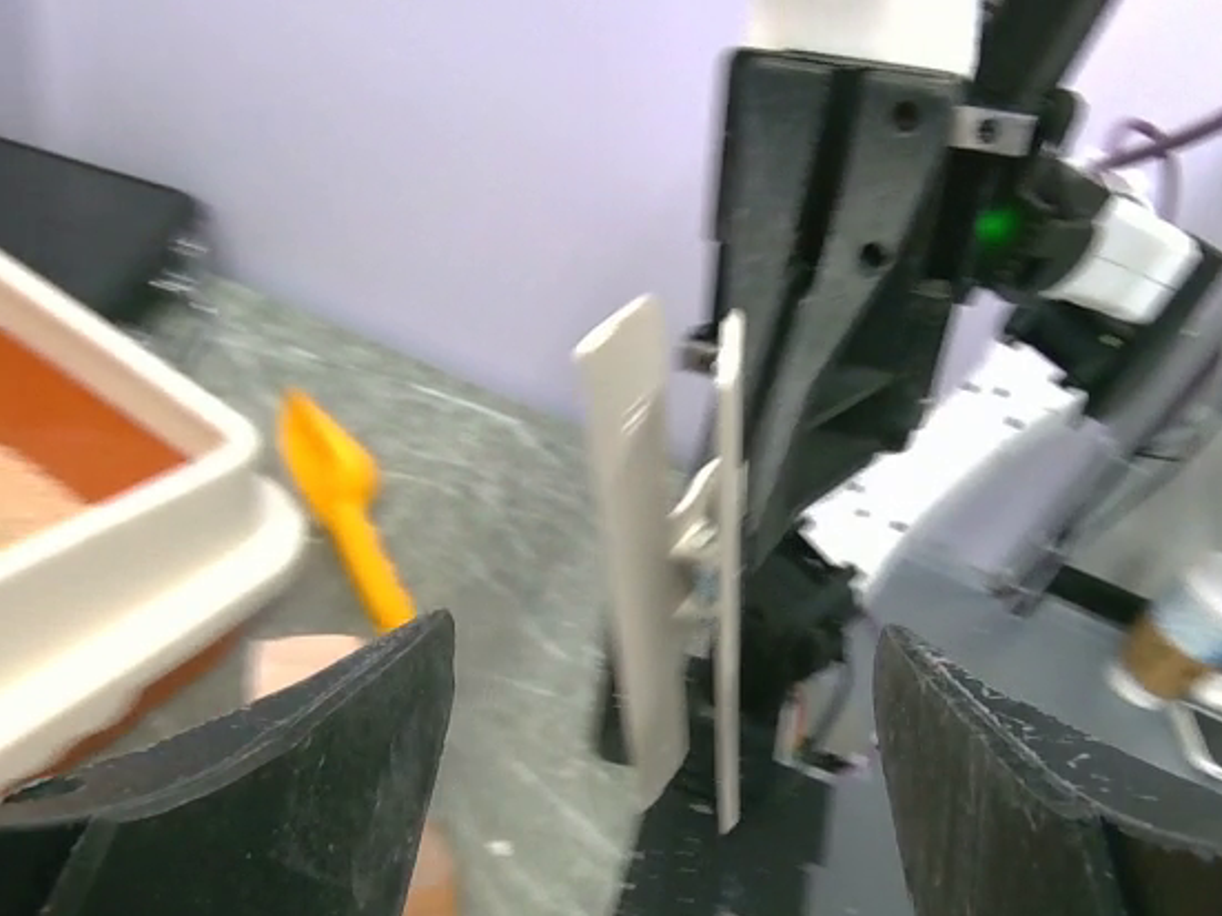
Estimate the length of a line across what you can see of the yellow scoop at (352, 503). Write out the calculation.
Real size ≈ 4.4 cm
Edges: (319, 522), (375, 491)
Size in the image = √((375 − 319)² + (522 − 491)²) = 64 px
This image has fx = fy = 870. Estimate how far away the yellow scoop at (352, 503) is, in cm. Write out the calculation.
Depth = focal length × real size / size in the image = 870 × 4.4 / 64 = 59.8 cm
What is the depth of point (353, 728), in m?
0.106
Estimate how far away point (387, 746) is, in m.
0.117
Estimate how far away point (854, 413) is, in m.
0.246
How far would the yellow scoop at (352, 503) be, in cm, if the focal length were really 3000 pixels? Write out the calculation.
Depth = focal length × real size / size in the image = 3000 × 4.4 / 64 = 206.3 cm
